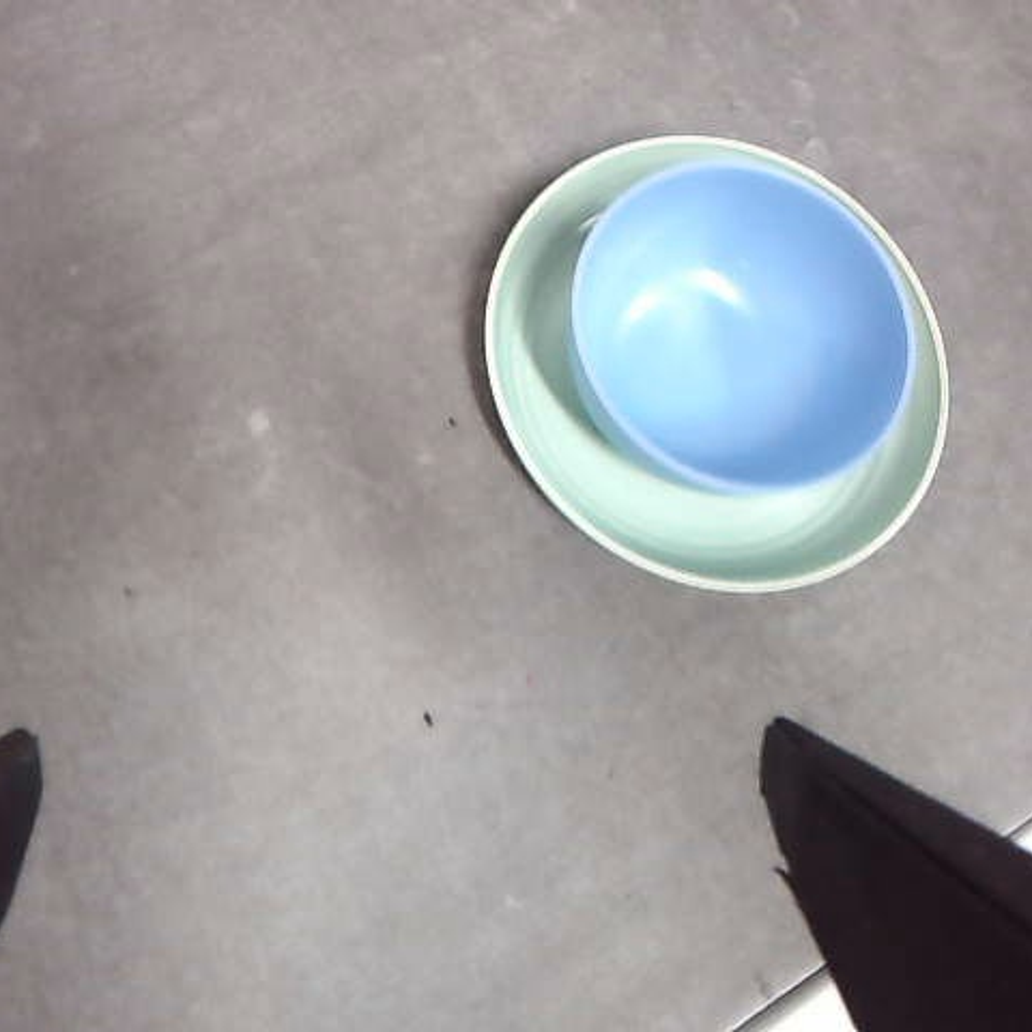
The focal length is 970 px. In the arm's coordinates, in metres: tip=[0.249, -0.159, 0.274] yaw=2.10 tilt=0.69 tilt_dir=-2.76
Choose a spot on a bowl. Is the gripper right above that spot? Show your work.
Bowl: pixel (738, 323)
Going straight down, the gripper lands at: (331, 813)
Error right in the picture ≈ 0.173 m
Error up in the picture ≈ 0.203 m
Picture right, in the arm's axes = (cos(yaw), sin(yaw)) = (cos(2.10), sin(2.10)) = (-0.505, 0.863)
Picture up, in the arm's axes = (-sin(yaw), cos(yaw)) = (-0.863, -0.505)
Move = error right * picture right + error up * picture up = 0.173 * (-0.505, 0.863) + 0.203 * (-0.863, -0.505) = (-0.263, 0.047) m
Goal = tip + move = (0.249, -0.159) + (-0.263, 0.047) = (-0.014, -0.112) m
Distance to move = sqrt((-0.263)^2 + 0.047^2) = 0.267 m
Lined up (within 0.02 m)? 0.267 >= 0.02, so no
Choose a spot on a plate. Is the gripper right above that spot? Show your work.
Plate: pixel (734, 540)
Going straight down, the gripper lands at: (331, 813)
Error right in the picture ≈ 0.164 m
Error up in the picture ≈ 0.107 m
Picture right, in the arm's axes = (cos(yaw), sin(yaw)) = (cos(2.10), sin(2.10)) = (-0.505, 0.863)
Picture up, in the arm's axes = (-sin(yaw), cos(yaw)) = (-0.863, -0.505)
Move = error right * picture right + error up * picture up = 0.164 * (-0.505, 0.863) + 0.107 * (-0.863, -0.505) = (-0.175, 0.087) m
Goal = tip + move = (0.249, -0.159) + (-0.175, 0.087) = (0.074, -0.072) m
Distance to move = sqrt((-0.175)^2 + 0.087^2) = 0.195 m
Lined up (within 0.02 m)? 0.195 >= 0.02, so no
